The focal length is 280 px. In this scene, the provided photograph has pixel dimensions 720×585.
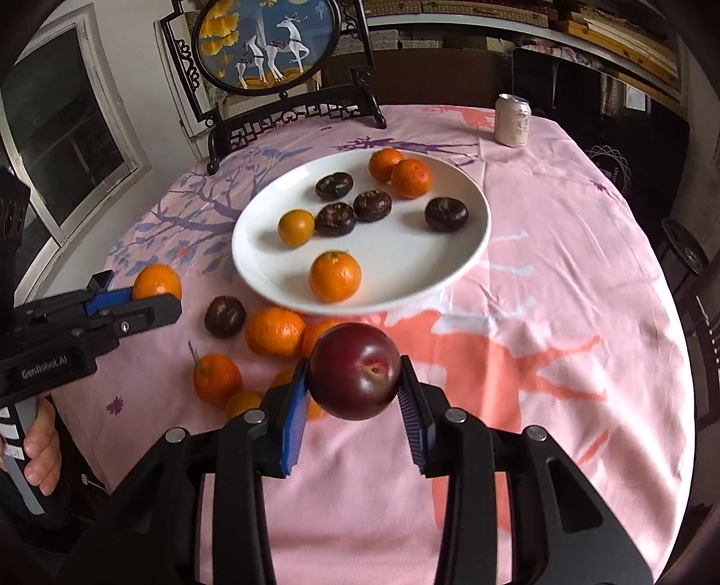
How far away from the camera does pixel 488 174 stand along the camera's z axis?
312mm

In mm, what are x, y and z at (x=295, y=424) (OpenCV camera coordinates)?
(-20, 43, 83)

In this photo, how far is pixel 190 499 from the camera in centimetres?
4.5

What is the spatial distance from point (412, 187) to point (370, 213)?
0.184 feet

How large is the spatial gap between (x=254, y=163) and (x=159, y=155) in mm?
1084

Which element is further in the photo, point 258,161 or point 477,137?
point 258,161

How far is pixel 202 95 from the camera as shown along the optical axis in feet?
3.502

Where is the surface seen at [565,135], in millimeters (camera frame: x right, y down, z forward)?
(452, -342, 395)

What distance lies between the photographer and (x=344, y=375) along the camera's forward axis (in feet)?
0.311

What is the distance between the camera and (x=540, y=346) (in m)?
0.166

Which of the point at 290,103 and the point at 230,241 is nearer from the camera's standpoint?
the point at 230,241

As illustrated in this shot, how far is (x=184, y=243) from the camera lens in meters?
0.338

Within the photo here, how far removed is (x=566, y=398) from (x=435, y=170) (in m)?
0.269

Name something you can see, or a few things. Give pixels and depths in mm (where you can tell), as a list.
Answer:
- white plate (450, 265)
- round tabletop (563, 278): 200 mm
- drink can (513, 121): 337 mm
- dark red plum (354, 370): 95 mm

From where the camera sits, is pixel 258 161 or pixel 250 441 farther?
pixel 258 161

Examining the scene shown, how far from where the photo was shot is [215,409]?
0.183m

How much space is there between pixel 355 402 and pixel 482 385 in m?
0.112

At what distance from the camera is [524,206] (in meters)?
0.267
